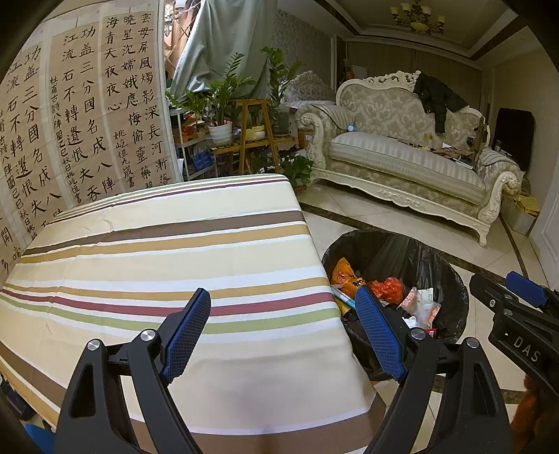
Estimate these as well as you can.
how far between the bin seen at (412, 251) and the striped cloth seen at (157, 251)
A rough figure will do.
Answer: 45 centimeters
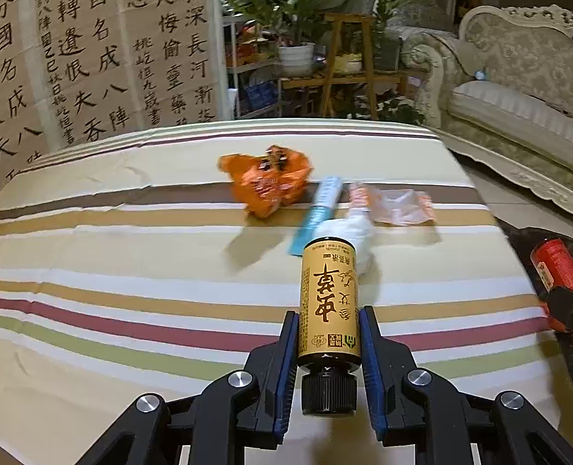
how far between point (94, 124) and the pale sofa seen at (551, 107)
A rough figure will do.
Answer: 201 centimeters
